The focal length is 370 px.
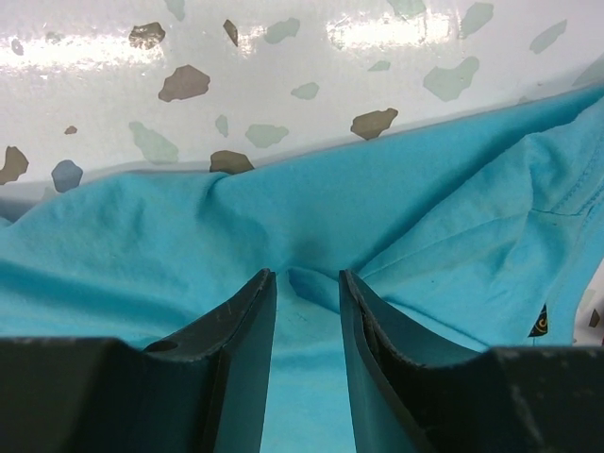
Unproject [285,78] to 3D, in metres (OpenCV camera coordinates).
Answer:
(-0.009, -0.060, 0.145)

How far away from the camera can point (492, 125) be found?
15.0 centimetres

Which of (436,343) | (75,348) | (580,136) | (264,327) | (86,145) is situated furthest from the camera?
(86,145)

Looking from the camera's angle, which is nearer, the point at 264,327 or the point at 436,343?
the point at 436,343

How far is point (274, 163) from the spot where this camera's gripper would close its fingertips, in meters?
0.050

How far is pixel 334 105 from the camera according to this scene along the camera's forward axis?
0.492 feet

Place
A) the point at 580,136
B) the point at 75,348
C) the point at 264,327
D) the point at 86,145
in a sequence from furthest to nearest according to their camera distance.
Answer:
the point at 86,145 → the point at 580,136 → the point at 264,327 → the point at 75,348

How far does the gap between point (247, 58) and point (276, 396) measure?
176mm

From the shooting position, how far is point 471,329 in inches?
7.70

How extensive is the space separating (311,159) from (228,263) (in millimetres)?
60

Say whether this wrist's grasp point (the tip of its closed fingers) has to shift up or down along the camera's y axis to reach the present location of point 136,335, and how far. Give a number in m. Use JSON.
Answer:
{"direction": "down", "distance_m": 0.032}

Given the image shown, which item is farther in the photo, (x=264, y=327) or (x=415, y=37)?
(x=415, y=37)

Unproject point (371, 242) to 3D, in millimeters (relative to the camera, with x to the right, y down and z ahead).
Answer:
(28, 4, 170)

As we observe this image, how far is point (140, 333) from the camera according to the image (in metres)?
0.175

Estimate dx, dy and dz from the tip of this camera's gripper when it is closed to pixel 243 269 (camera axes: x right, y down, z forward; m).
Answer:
(-0.029, -0.001, 0.019)

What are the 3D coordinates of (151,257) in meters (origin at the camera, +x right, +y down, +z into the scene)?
(-0.071, 0.011, 0.165)

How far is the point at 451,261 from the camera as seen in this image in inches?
6.42

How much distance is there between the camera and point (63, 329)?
0.169m

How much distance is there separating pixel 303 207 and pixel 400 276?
55 mm

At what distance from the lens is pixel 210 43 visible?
0.455 ft

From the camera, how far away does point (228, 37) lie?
0.453 ft

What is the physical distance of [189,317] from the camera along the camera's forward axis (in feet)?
0.595

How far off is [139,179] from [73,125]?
3.4cm

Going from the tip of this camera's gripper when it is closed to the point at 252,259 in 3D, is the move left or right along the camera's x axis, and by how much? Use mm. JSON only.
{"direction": "left", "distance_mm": 24}

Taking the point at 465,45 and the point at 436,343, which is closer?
the point at 436,343

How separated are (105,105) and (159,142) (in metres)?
0.024
